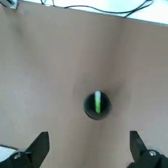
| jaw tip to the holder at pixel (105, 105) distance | 339 mm |
